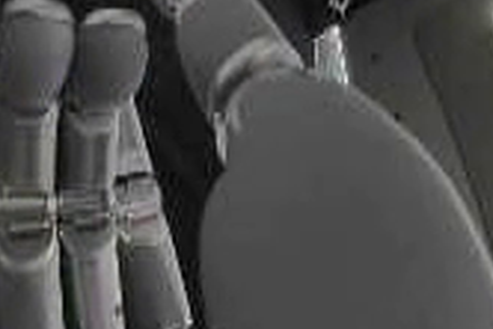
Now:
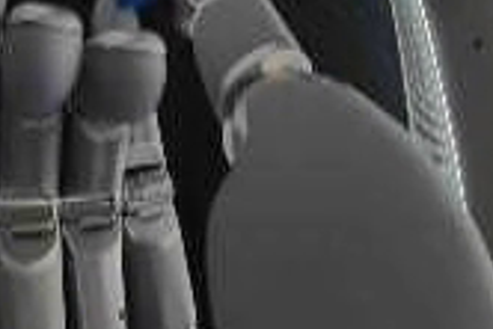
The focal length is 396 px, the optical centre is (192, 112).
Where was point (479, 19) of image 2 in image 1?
[399, 96]
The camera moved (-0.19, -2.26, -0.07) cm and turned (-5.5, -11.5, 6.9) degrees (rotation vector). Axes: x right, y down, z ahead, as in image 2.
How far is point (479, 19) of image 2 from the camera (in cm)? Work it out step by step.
In image 1: (399, 96)
Lens distortion: too large to triangulate
Depth by eye ≈ 191.5 cm
